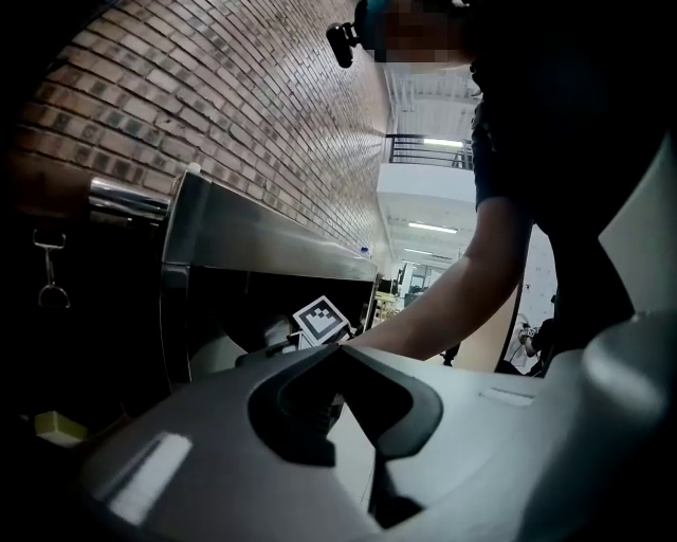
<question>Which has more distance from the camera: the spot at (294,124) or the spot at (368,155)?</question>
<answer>spot at (368,155)</answer>
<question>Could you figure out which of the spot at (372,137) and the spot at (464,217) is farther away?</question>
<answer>spot at (464,217)</answer>
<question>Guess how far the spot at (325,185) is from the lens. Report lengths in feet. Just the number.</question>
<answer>3.7</answer>
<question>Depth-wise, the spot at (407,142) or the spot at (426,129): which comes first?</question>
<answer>spot at (407,142)</answer>
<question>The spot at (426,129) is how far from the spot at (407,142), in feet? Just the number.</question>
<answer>4.4</answer>
